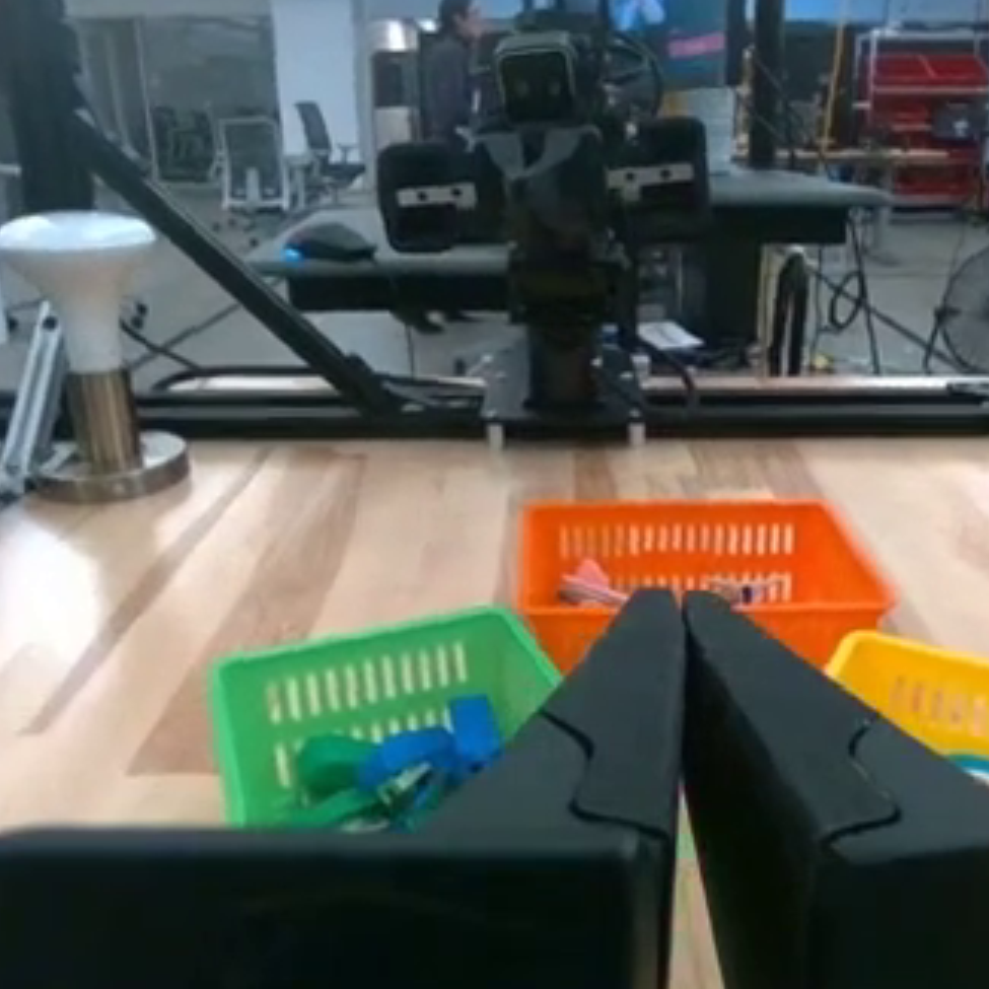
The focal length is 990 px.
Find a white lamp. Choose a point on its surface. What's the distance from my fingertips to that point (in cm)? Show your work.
Where the fingertips would meet: pixel (682, 630), depth ≈ 10.9 cm
White lamp: pixel (74, 254), depth ≈ 59.0 cm
Ahead = object depth − fingertip depth = 59.0 − 10.9 = 48.1 cm
Right of the fingertips ≈ -31.8 cm
Down from the fingertips ≈ -14.4 cm
Total distance = √(ahead² + right² + down²) = √(48.1² + (-31.8)² + (-14.4)²) = 59.4 cm
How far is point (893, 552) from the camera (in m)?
0.57
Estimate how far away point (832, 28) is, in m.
3.90
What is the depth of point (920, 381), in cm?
84.5
